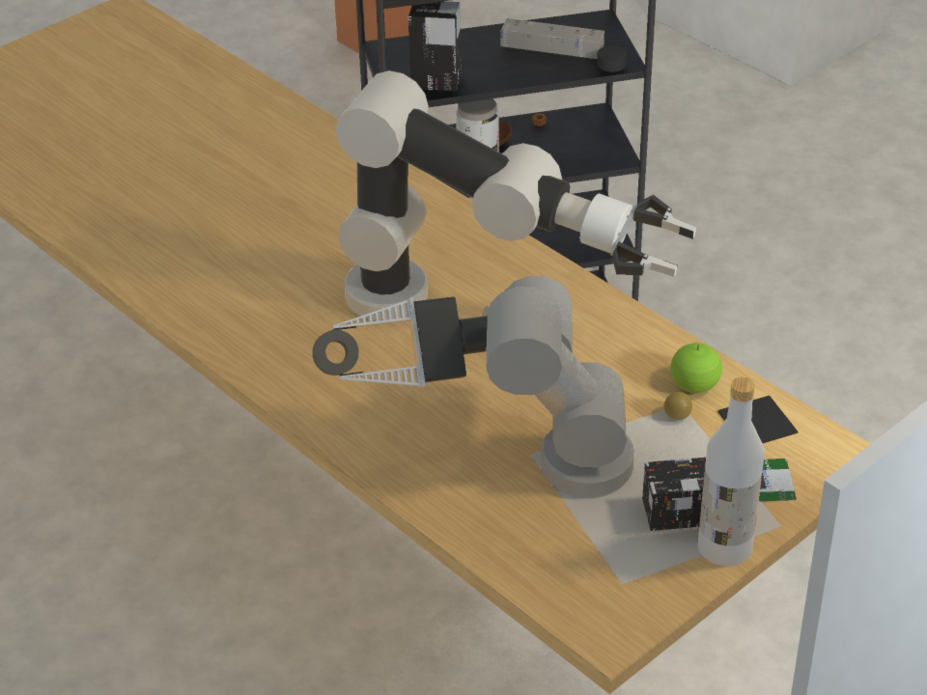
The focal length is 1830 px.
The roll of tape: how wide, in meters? I'd put it at 0.06m.
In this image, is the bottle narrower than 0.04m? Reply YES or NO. NO
